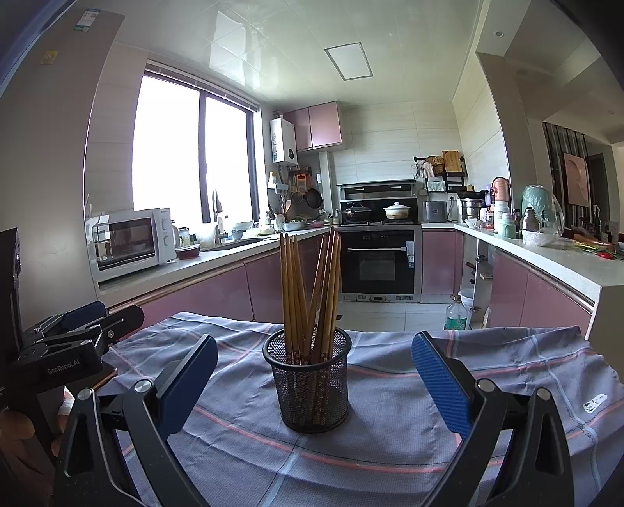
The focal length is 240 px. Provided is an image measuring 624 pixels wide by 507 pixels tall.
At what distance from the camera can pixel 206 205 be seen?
5.691ft

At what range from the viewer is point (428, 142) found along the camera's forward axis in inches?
88.18

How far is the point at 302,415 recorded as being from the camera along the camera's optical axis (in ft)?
0.698

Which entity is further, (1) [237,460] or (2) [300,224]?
(2) [300,224]

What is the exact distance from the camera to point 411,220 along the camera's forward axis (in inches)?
91.13

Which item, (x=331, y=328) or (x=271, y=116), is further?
(x=271, y=116)

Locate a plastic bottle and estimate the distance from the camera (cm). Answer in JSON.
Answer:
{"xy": [456, 312], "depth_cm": 144.4}

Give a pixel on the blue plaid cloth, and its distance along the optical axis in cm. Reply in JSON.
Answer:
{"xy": [390, 421], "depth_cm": 21.6}

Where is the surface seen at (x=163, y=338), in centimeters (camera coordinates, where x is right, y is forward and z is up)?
(-31.6, 42.0, -14.5)

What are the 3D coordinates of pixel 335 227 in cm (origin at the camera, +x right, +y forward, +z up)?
(22.4, 238.6, 42.9)

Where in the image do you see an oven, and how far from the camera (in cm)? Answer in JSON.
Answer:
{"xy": [378, 265], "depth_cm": 230.6}

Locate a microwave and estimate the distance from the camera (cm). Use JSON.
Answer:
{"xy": [133, 242], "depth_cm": 76.0}

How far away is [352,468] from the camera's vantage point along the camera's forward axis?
6.40 inches

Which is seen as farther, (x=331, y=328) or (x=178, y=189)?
(x=178, y=189)

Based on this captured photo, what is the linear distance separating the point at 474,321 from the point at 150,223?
2.016 m

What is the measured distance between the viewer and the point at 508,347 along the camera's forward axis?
10.86 inches

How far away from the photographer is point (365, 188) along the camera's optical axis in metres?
2.590

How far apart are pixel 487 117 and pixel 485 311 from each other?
1486mm

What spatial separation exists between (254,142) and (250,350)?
242.8 cm

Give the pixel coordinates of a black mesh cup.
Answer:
(311, 384)

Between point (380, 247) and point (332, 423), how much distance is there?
215.7cm

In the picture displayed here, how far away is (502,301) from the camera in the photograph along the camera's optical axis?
33.80 inches
